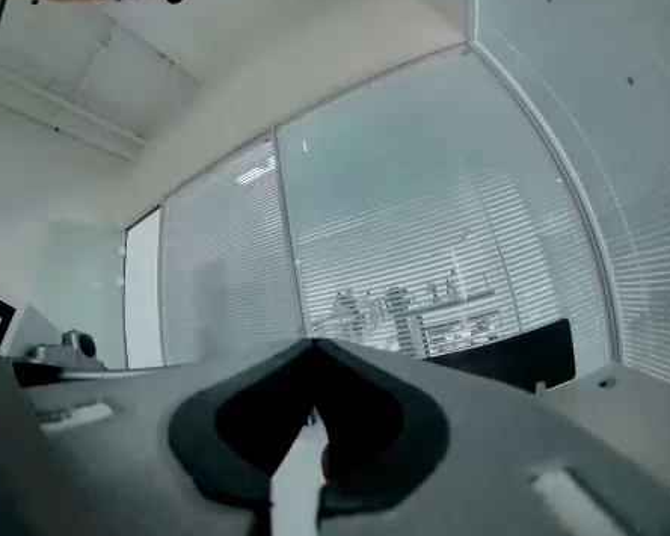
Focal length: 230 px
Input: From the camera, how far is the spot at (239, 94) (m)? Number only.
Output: 1.153
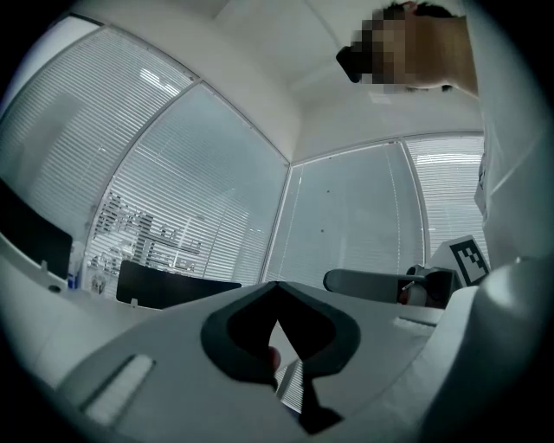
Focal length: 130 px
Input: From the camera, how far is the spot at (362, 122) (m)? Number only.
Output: 0.987
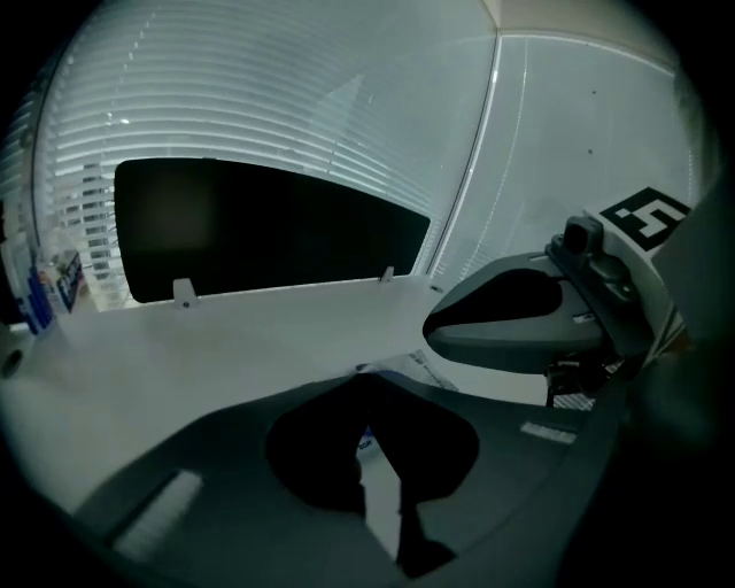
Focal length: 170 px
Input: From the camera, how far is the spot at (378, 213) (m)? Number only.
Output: 0.408
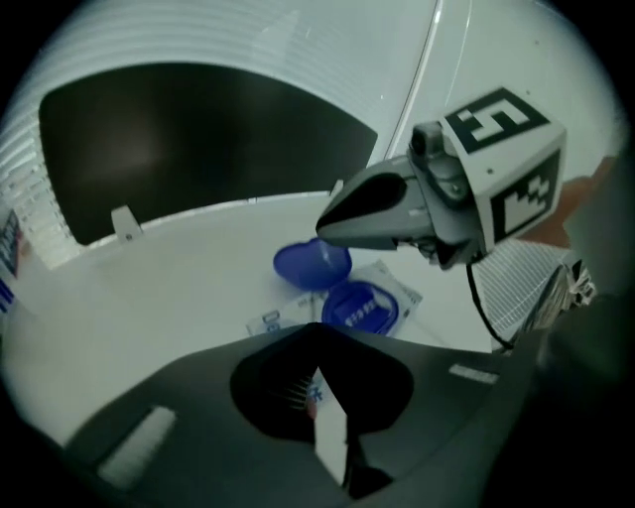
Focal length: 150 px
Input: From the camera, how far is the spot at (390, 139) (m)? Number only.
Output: 0.527
